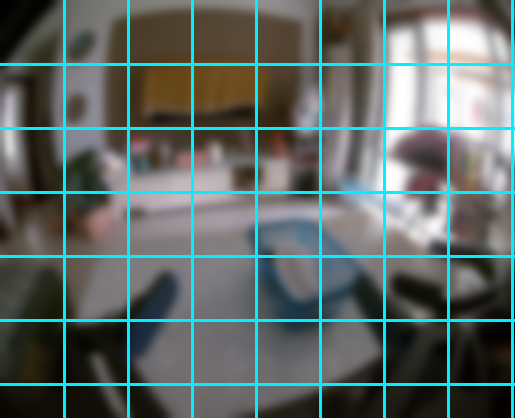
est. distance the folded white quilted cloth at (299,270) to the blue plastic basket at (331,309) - 10.9 centimetres
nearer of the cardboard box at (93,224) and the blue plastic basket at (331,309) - The blue plastic basket
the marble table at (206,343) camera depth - 34.0 centimetres
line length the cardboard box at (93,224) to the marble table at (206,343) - 148.8 centimetres
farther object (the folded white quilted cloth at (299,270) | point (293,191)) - Point (293,191)
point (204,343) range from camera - 33.9 centimetres
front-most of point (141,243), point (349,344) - Point (349,344)
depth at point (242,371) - 28.9 centimetres
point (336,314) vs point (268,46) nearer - Point (336,314)
